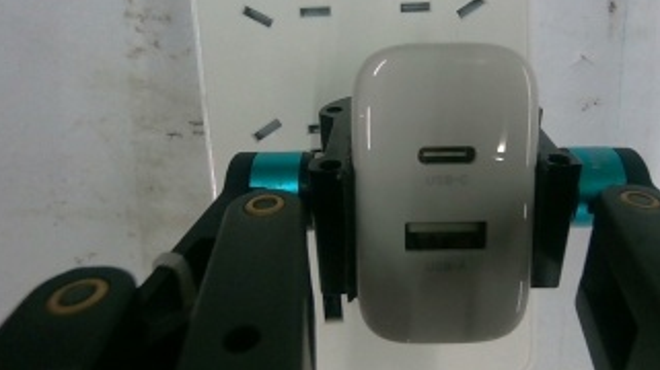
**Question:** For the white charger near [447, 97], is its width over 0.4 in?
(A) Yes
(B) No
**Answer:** (A) Yes

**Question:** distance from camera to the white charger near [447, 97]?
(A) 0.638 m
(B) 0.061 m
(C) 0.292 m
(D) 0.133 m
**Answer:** (B) 0.061 m

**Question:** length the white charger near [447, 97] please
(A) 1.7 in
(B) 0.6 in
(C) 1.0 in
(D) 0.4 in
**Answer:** (A) 1.7 in

